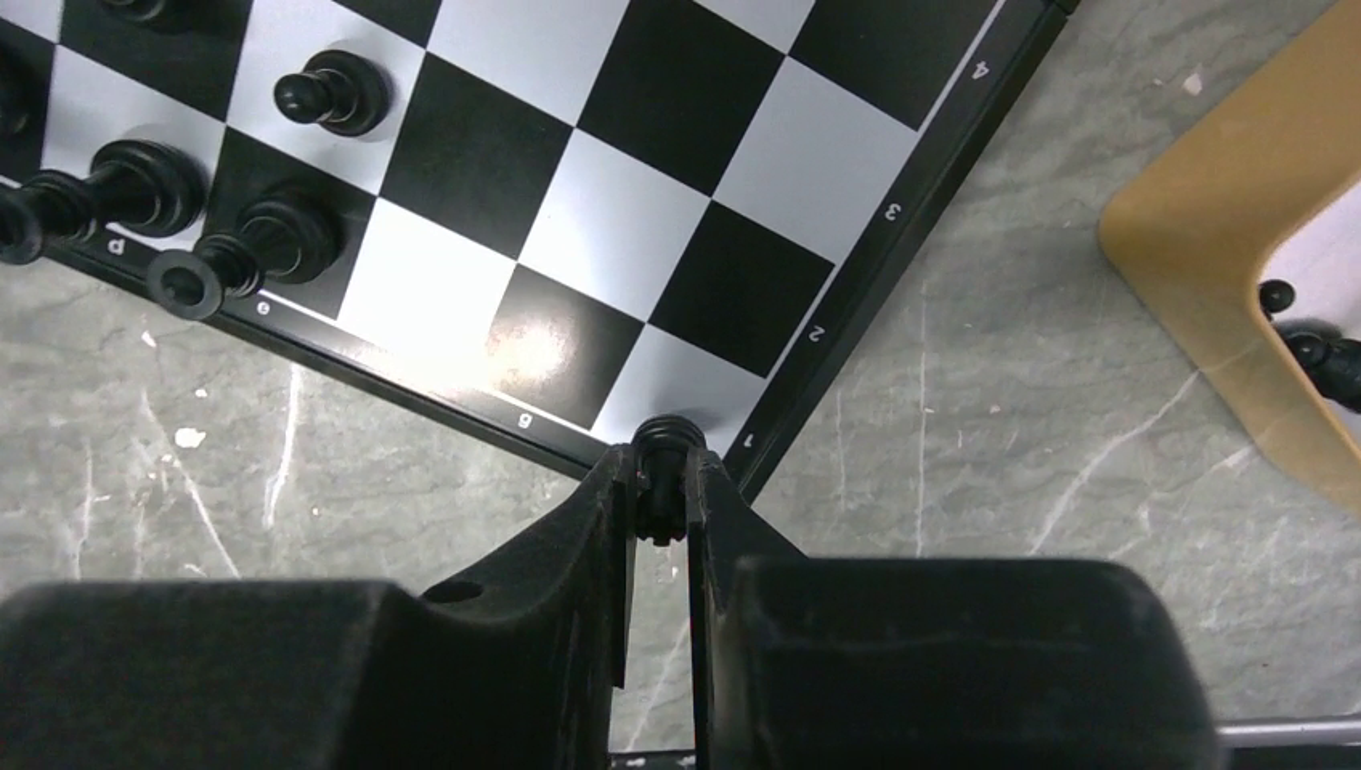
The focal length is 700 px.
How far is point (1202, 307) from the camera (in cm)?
14.5
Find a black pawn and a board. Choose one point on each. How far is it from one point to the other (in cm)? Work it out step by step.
Black pawn: at (337, 97), depth ≈ 13.2 cm
Board: at (639, 193), depth ≈ 14.8 cm
Difference in the image plane ≈ 5.8 cm
Depth difference = 14.8 − 13.2 = 1.6 cm
Straight-line distance = √(difference in the image plane² + depth difference²) = √(5.8² + 1.6²) = 6.0 cm
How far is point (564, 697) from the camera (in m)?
0.064
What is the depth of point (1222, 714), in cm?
24.2
